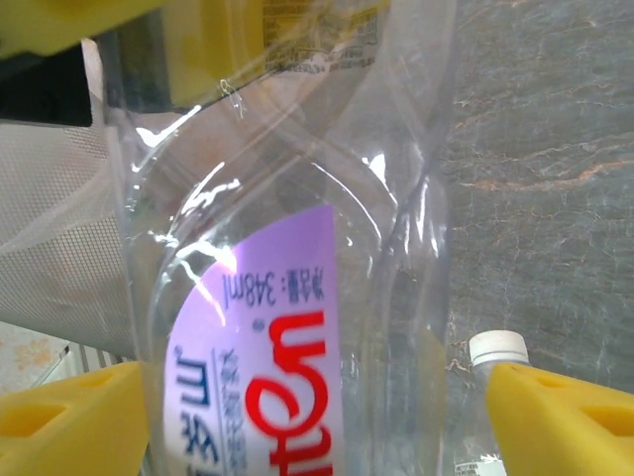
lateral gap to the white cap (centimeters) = 9.9 to the right
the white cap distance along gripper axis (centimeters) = 10.6
